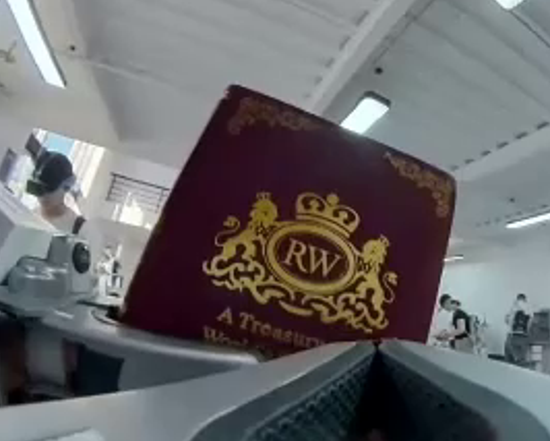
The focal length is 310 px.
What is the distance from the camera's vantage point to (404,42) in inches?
68.70

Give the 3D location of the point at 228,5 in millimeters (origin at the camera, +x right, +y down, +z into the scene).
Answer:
(-381, -1378, 1837)

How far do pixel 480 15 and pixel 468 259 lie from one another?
546.2 centimetres

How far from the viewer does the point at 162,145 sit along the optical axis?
4.24m

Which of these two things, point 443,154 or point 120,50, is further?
point 443,154

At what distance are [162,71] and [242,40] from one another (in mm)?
975

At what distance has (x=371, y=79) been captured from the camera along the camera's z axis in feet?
7.23

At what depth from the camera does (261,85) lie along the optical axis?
2.60 m

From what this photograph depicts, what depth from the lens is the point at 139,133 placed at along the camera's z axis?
402.8cm

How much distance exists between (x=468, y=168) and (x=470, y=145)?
333mm

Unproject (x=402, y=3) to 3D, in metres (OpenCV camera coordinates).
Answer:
(0.584, -1.115, 1.271)

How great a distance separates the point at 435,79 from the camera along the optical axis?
6.510 feet

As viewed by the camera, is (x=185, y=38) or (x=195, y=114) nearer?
(x=185, y=38)

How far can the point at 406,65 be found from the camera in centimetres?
194.5

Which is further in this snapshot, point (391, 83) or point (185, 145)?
point (185, 145)

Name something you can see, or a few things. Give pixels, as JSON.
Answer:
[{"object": "book", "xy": [302, 239]}]

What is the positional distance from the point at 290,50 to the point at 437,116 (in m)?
1.42

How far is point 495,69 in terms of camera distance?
1672mm
